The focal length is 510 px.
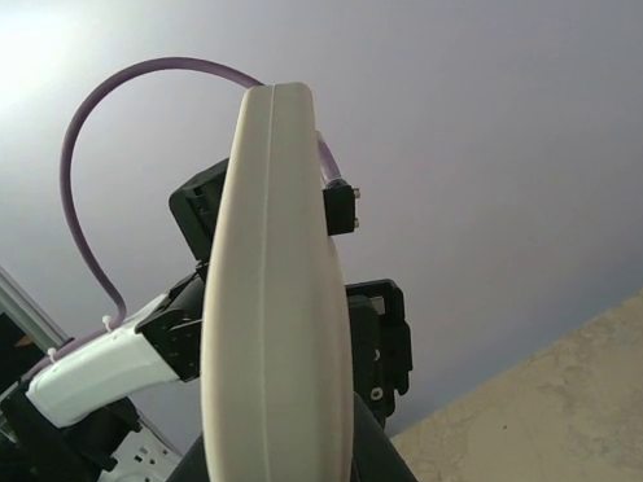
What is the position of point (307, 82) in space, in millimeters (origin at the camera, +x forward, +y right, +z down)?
(675, -19, -211)

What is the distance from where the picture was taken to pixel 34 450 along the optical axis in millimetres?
462

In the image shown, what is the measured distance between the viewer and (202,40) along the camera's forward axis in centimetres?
65.8

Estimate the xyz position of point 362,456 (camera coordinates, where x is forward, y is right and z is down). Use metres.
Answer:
(0.066, 0.005, 0.028)

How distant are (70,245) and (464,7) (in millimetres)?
648

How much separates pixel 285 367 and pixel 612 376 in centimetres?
69.8

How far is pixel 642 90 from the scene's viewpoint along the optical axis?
26.80 inches

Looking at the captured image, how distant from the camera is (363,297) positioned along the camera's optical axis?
0.250 m

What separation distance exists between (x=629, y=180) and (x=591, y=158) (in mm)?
63

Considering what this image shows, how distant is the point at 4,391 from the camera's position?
0.823 metres

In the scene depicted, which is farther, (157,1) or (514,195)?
(514,195)

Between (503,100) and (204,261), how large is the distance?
51.2 centimetres

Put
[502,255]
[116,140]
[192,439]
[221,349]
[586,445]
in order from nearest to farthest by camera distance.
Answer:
[221,349], [586,445], [116,140], [502,255], [192,439]

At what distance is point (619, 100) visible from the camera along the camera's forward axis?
685 mm

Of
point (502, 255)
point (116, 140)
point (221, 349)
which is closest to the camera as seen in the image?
point (221, 349)

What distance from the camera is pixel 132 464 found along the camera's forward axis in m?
0.487

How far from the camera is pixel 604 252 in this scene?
74.8 centimetres

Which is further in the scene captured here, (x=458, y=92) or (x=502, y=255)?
(x=502, y=255)

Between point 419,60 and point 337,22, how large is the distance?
11.6cm

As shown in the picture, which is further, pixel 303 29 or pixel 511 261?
pixel 511 261

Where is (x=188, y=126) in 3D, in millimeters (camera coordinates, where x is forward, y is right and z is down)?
(693, -184, -159)

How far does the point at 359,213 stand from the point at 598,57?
0.363 metres

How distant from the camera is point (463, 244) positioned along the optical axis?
2.445ft
